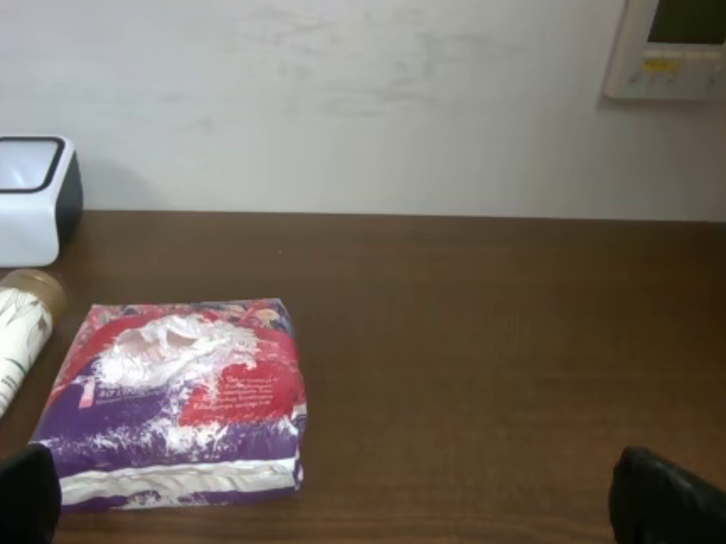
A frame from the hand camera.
3D dist the surface at (x=506, y=324) to the surface at (x=122, y=80): 0.439 meters
3D dist the surface at (x=325, y=255) to the surface at (x=469, y=24): 0.269 meters
3D dist the surface at (x=388, y=477) to the surface at (x=494, y=90): 0.431 meters
camera proximity the surface at (x=494, y=90) vs the surface at (x=506, y=324): The surface at (x=506, y=324)
camera range to the surface at (x=469, y=24): 0.549 meters
the surface at (x=384, y=76) z distance from camera: 0.565 meters
the surface at (x=122, y=80) depth estimate: 0.537 meters
depth to the surface at (x=388, y=477): 0.308 meters
